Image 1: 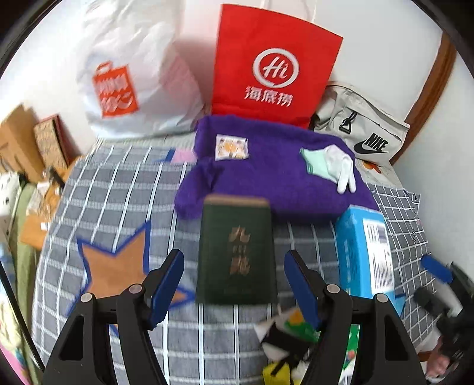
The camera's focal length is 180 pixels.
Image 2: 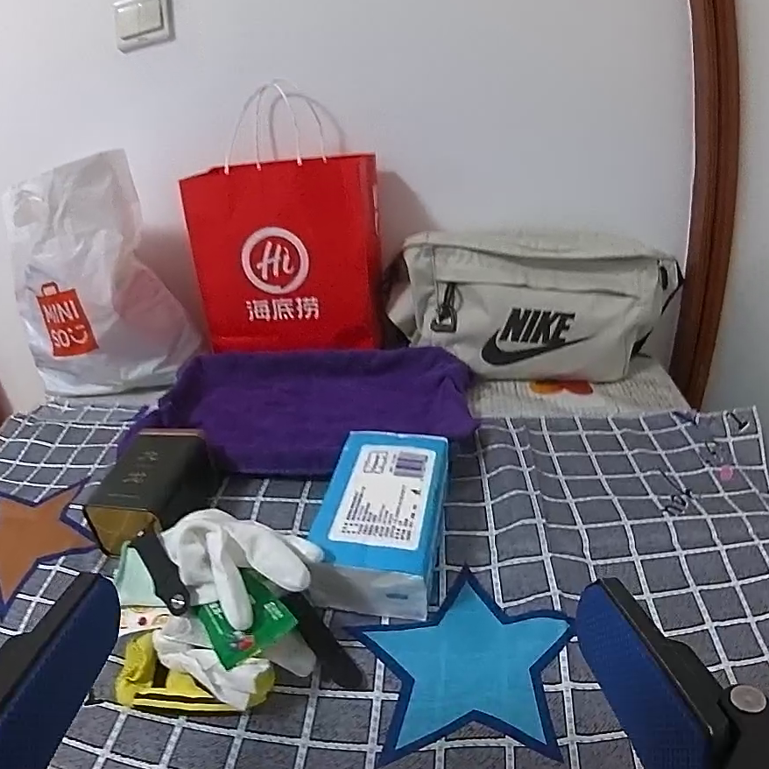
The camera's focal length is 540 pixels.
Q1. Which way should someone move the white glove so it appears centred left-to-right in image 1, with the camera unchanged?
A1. left

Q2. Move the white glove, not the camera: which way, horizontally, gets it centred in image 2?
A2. right

